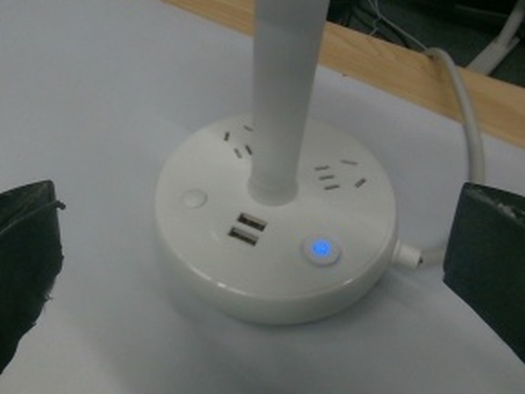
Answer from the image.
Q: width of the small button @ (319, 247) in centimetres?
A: 1.5
